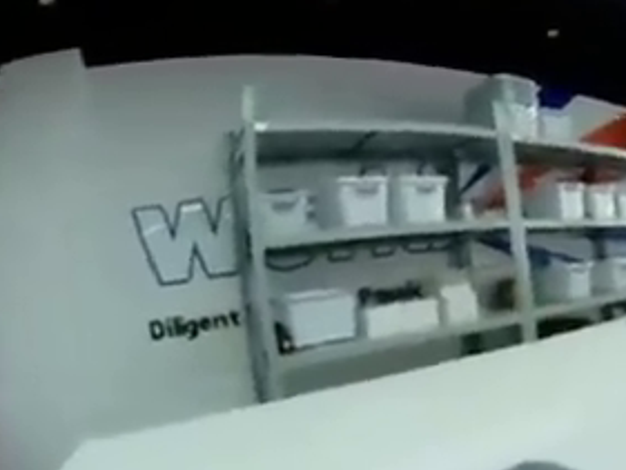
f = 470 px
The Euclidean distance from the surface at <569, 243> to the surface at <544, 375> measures 3.25 m.
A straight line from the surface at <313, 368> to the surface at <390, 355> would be 0.53 m long.
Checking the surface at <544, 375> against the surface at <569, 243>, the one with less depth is the surface at <544, 375>.
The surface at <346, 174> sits 3.01 m from the camera.
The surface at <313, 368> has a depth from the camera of 2.72 m.
